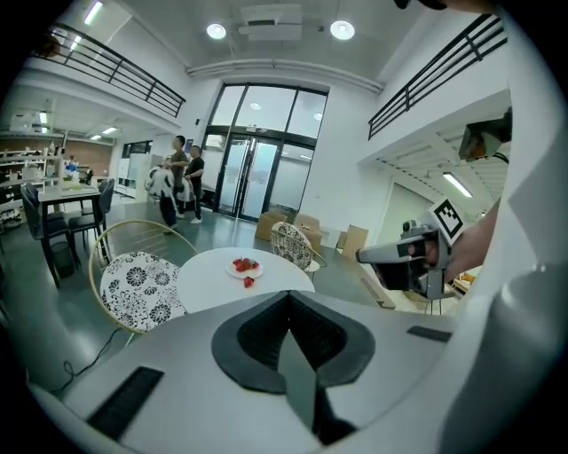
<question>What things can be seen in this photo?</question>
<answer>There is a round white table with a plate of red items, patterned chairs, cardboard boxes, people standing, glass doors and a gripper.</answer>
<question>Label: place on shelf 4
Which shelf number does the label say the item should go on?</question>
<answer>Shelf 4</answer>
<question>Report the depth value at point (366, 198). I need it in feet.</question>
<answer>10.1 ft</answer>
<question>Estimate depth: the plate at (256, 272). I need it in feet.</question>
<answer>1.6 ft</answer>
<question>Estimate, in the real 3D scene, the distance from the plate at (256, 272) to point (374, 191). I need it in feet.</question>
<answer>12.1 ft</answer>
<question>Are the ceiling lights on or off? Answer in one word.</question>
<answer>On</answer>
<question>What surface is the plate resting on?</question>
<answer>A round white table</answer>
